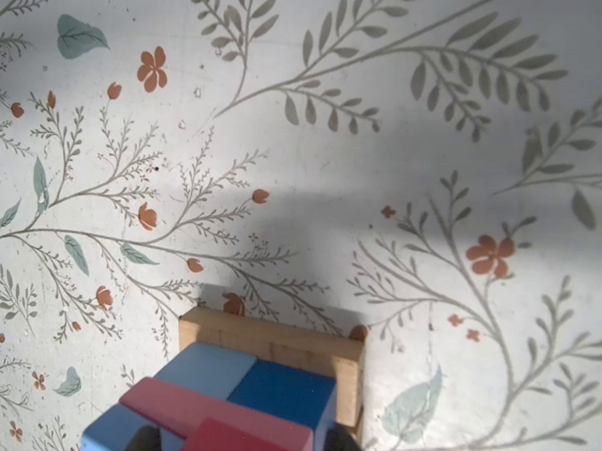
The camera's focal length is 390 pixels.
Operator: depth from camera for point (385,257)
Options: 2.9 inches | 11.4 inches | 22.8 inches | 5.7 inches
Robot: 5.7 inches
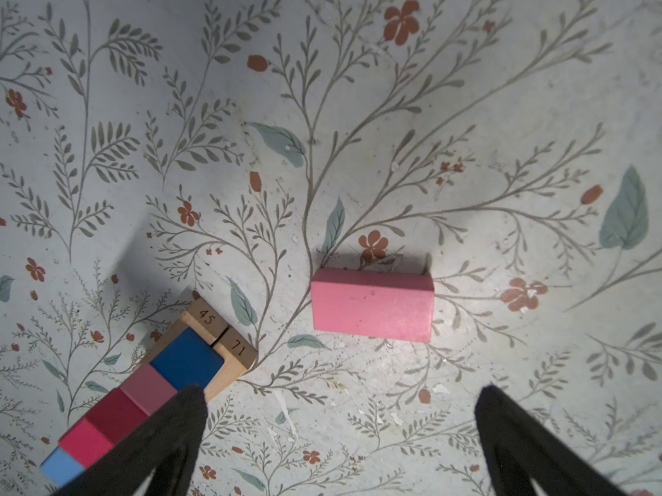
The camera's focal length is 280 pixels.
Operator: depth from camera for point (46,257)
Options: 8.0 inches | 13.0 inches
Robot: 8.0 inches
